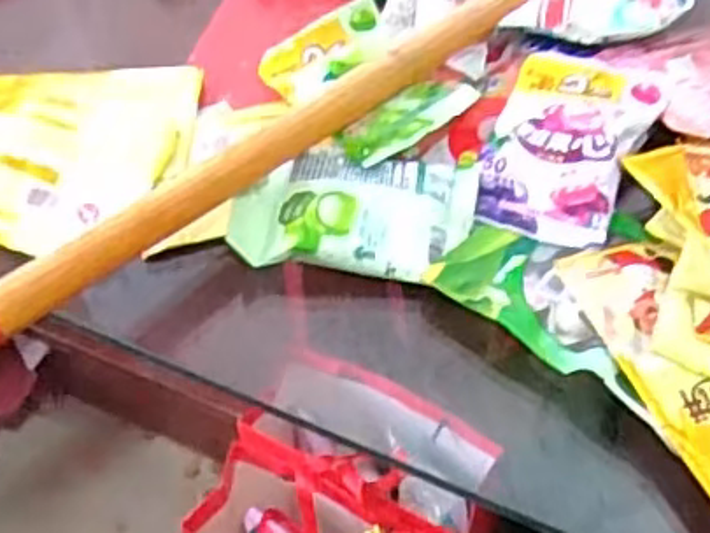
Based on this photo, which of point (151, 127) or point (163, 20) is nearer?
point (151, 127)

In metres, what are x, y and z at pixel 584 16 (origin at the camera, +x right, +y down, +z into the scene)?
(0.140, -0.153, 0.594)

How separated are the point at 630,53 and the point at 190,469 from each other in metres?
0.585

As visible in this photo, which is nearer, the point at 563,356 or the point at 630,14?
the point at 563,356

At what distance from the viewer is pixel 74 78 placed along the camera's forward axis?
2.041 feet

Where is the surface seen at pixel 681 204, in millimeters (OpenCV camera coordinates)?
(170, -32, 504)

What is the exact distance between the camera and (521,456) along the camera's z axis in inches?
27.29

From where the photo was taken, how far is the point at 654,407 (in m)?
0.441

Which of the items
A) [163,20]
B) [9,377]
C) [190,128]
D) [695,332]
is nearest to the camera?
[695,332]

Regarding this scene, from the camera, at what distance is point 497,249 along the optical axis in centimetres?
52.6

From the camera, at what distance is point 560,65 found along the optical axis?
596mm

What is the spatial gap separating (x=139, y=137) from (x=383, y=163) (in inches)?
5.77

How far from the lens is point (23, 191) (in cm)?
56.0

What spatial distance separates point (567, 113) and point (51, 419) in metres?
0.683

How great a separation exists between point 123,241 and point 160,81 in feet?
0.565

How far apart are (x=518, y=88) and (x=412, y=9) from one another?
0.331 ft

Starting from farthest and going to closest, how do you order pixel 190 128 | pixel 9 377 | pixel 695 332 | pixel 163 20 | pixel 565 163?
pixel 9 377
pixel 163 20
pixel 190 128
pixel 565 163
pixel 695 332

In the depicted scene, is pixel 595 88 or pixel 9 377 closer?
pixel 595 88

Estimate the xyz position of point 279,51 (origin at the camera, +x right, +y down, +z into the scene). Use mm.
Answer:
(-48, -138, 628)

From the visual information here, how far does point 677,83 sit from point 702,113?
2.5cm

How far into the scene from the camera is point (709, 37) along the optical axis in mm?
598

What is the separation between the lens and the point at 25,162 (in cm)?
57.4

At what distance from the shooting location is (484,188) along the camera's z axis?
1.806 ft
